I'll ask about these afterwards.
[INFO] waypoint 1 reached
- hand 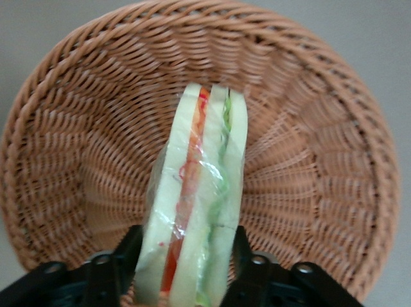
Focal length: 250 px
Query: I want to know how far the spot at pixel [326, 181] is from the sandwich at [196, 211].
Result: Roughly 126 mm
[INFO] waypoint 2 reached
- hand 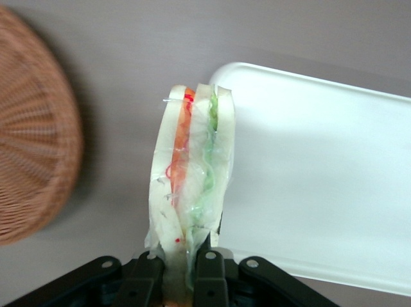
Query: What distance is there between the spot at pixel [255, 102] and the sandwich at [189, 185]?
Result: Roughly 205 mm
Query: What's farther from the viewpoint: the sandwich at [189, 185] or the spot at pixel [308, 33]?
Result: The spot at pixel [308, 33]
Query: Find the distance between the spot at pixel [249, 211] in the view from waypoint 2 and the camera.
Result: Roughly 338 mm
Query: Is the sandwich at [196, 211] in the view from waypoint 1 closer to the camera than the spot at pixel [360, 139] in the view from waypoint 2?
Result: Yes
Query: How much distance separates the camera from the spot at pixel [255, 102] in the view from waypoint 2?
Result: Roughly 300 mm
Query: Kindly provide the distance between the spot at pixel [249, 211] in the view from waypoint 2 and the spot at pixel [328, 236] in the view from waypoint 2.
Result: Roughly 119 mm
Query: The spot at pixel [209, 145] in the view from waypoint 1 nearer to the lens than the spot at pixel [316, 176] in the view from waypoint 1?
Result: Yes
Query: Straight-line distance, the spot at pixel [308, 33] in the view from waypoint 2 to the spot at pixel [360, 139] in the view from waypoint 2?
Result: Roughly 145 mm
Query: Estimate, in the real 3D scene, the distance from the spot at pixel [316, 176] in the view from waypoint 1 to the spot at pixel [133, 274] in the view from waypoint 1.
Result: Roughly 161 mm
